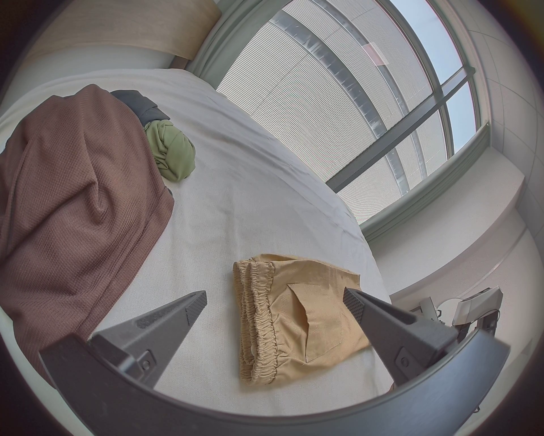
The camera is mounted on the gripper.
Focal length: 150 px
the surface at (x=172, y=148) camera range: 197mm.
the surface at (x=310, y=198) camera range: 648mm.
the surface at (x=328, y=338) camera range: 186mm.
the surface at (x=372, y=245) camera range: 1789mm.
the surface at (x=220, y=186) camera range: 286mm.
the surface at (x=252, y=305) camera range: 149mm.
